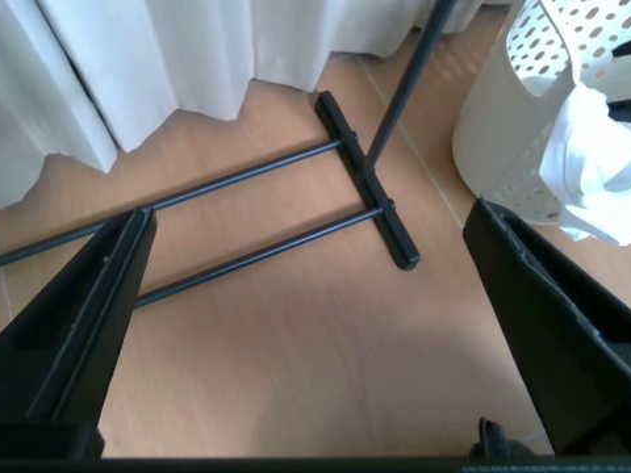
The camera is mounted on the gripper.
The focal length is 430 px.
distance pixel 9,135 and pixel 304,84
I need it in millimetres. 546
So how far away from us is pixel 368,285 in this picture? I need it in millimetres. 787
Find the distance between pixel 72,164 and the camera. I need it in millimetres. 793
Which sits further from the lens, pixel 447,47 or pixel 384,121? pixel 447,47
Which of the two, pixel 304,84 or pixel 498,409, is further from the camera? pixel 304,84
